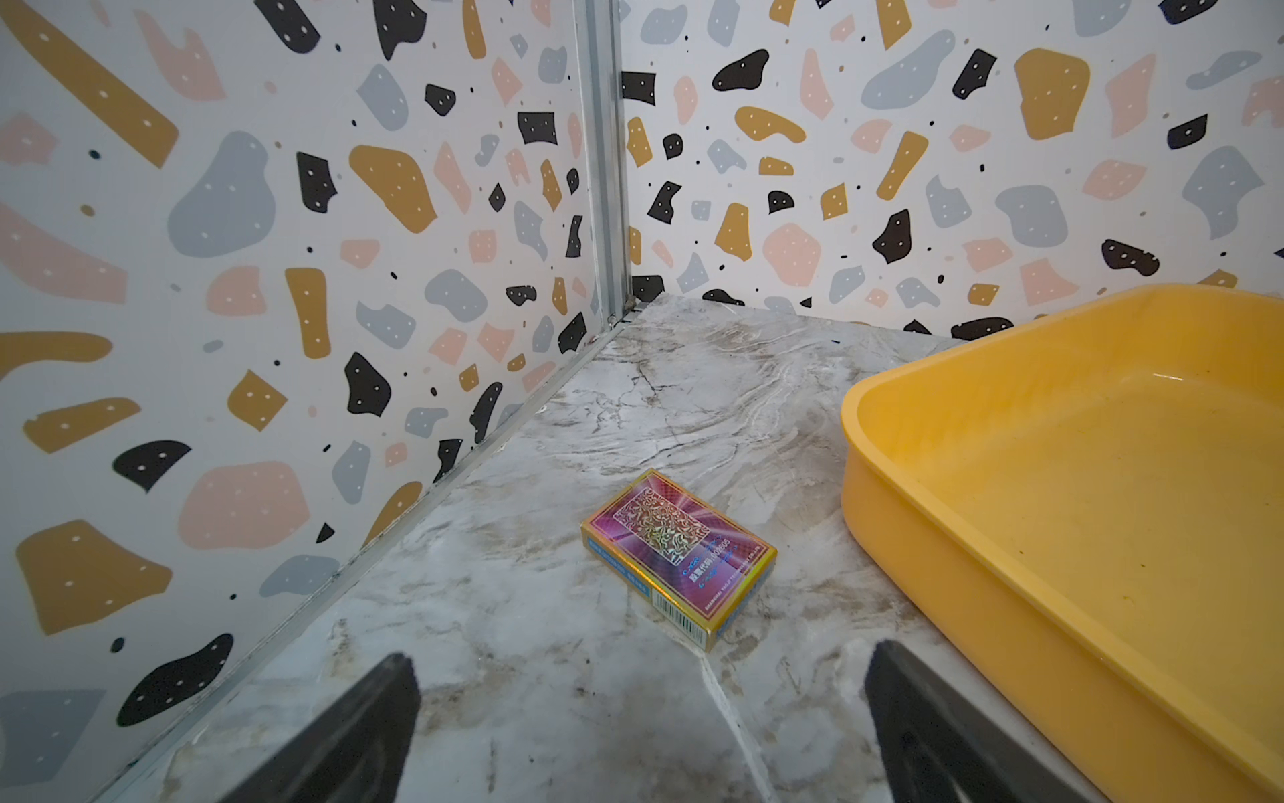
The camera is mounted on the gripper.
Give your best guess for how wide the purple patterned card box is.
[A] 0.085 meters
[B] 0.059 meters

[B]

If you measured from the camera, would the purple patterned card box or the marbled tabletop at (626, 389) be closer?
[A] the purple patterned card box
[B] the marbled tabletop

[A]

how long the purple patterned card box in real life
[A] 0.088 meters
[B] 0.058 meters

[A]

